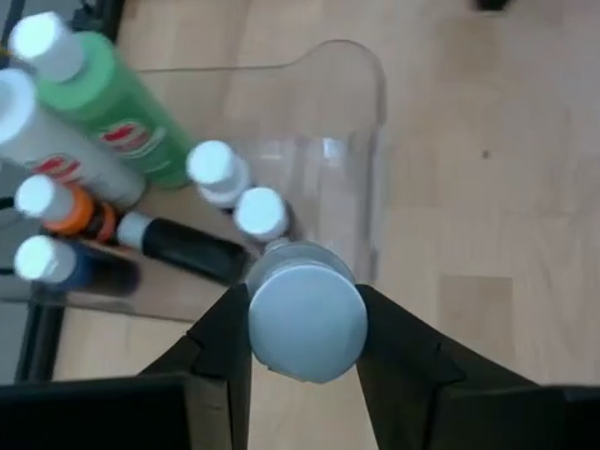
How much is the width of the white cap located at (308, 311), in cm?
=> 2.6cm
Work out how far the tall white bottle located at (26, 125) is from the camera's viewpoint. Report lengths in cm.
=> 20.8cm
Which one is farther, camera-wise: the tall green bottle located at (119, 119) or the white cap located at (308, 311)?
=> the tall green bottle
